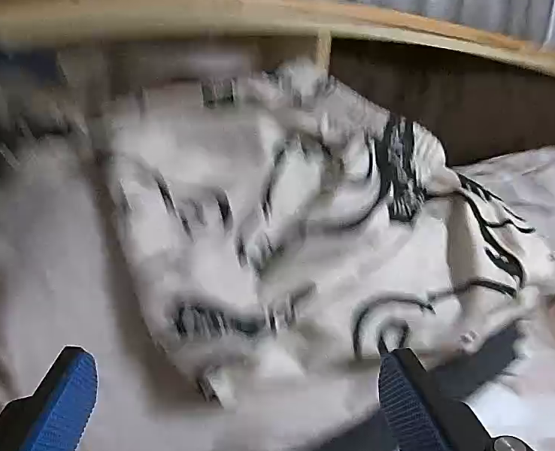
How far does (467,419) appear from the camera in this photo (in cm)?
8.7

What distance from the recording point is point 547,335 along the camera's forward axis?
52.4cm

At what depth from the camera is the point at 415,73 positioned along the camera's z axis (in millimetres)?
644

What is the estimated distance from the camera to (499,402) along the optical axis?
1.404ft

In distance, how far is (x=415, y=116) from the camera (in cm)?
68.0

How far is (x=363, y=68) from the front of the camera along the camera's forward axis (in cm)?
60.0

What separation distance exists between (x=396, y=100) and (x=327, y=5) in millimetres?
197

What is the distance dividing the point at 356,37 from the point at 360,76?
5.4cm

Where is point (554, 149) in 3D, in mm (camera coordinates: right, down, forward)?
(570, -154, 821)

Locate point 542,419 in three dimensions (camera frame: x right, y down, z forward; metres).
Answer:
(0.292, 0.207, 0.413)

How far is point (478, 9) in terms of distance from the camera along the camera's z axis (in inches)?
39.11

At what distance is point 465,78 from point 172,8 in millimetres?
491

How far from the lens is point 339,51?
571mm

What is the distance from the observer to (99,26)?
0.375 meters

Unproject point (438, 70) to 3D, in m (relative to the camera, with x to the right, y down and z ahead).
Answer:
(0.253, -0.239, 0.662)
